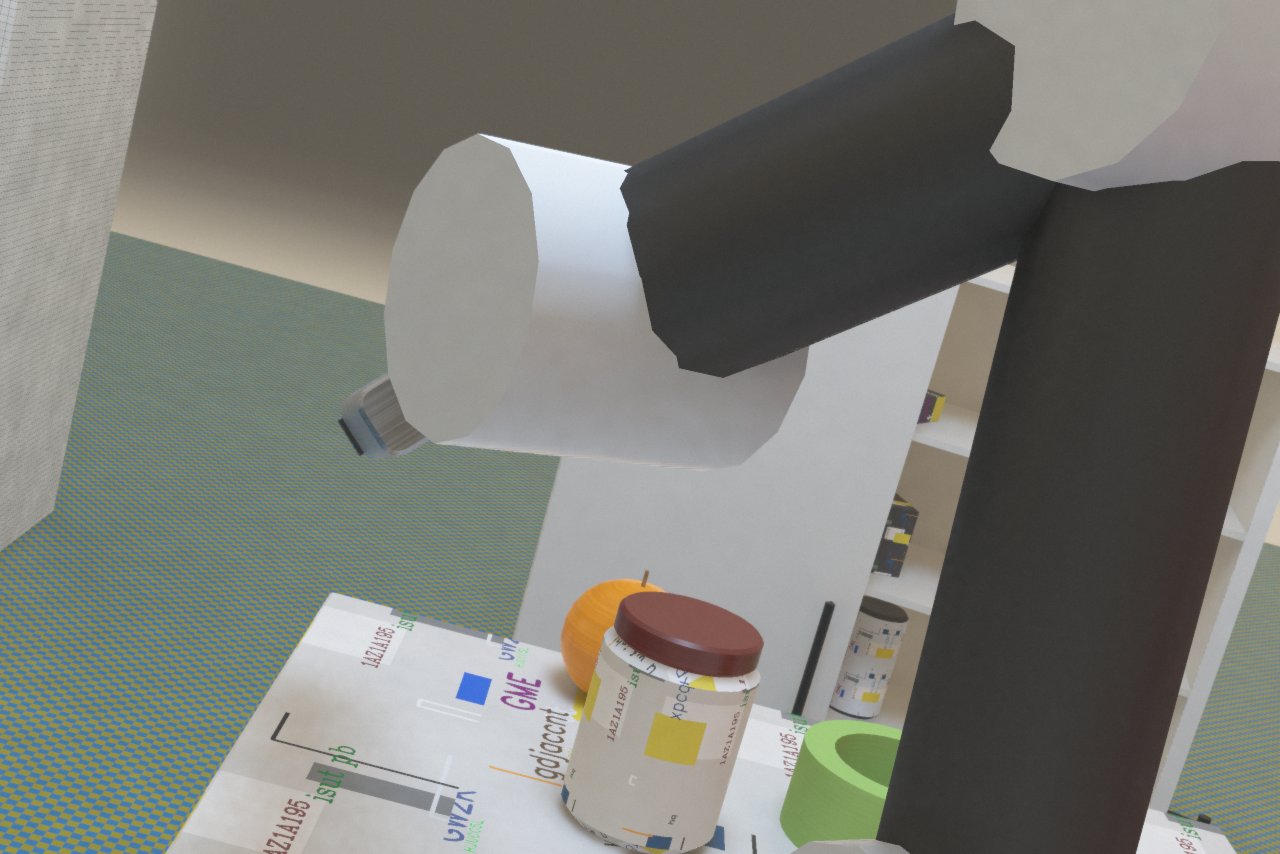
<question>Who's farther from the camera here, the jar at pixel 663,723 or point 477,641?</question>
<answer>point 477,641</answer>
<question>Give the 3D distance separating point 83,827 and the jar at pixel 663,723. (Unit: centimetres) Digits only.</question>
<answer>134</answer>
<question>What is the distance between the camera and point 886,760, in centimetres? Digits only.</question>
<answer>102</answer>
